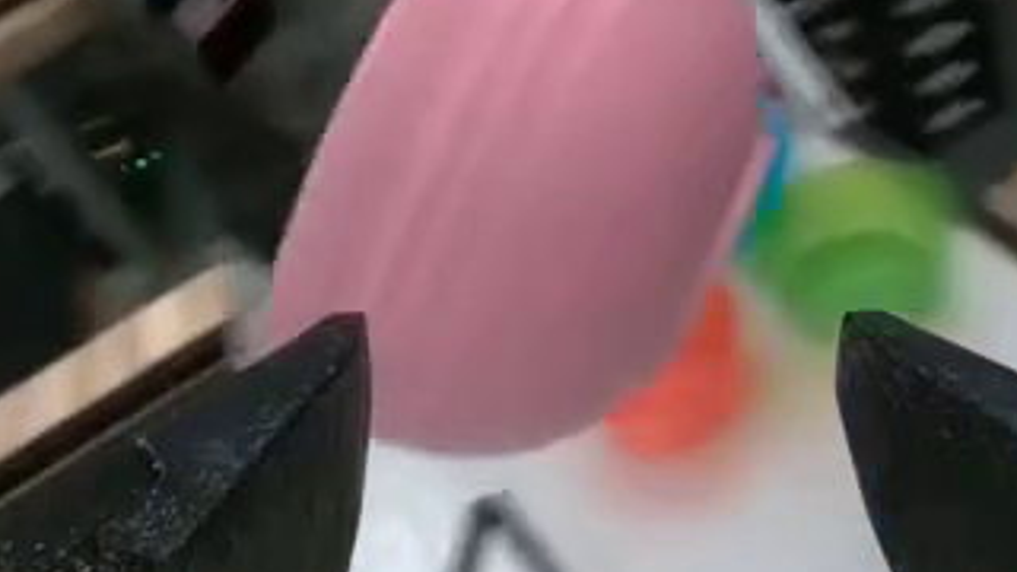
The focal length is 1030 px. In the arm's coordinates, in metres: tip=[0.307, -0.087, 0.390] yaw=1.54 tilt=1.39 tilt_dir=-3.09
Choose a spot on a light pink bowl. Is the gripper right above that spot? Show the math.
Light pink bowl: at (535, 176)
Going straight down, the gripper lands: below the image
Offset right in the image ≈ -0.013 m
Offset up in the image ≈ 0.066 m
Image right, in the arm's axes = (cos(yaw), sin(yaw)) = (cos(1.54), sin(1.54)) = (0.031, 1.000)
Image up, in the arm's axes = (-sin(yaw), cos(yaw)) = (-1.000, 0.031)
Move = offset right · image right + offset up · image up = -0.013 · (0.031, 1.000) + 0.066 · (-1.000, 0.031) = (-0.066, -0.011) m
Goal = tip + move = (0.307, -0.087) + (-0.066, -0.011) = (0.241, -0.098) m
Length of the move = √((-0.066)² + (-0.011)²) = 0.067 m
Lined up (within 0.02 m)? 0.067 ≥ 0.02, so no
